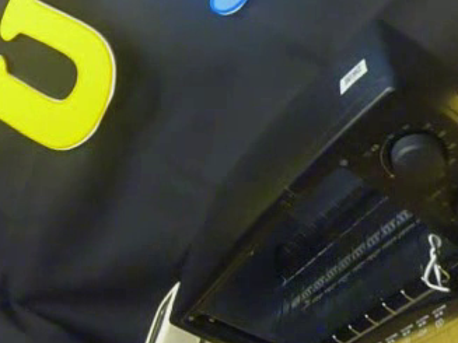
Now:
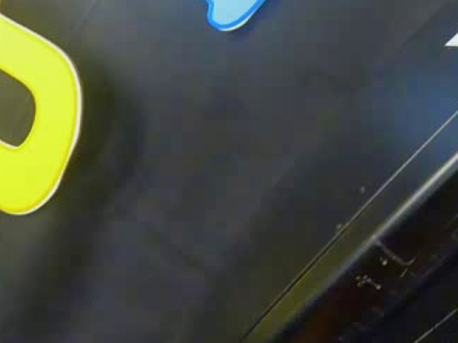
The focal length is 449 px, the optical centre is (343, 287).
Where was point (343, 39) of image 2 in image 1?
[310, 24]
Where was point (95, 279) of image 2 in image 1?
[126, 194]
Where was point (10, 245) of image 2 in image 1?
[52, 175]
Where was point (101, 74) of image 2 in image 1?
[126, 44]
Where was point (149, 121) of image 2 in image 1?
[168, 80]
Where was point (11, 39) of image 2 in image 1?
[51, 20]
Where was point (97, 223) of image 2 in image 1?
[128, 153]
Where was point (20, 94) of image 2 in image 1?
[62, 61]
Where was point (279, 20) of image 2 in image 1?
[265, 6]
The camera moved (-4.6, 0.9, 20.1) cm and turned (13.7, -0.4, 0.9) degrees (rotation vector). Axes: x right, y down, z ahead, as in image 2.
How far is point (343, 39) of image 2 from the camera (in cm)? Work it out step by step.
Same point in image 1: (310, 24)
Lens distortion: too large to triangulate
Depth ~ 37.2 cm
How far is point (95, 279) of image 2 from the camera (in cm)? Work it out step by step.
Same point in image 1: (126, 194)
Lens distortion: too large to triangulate
Depth ~ 57.1 cm
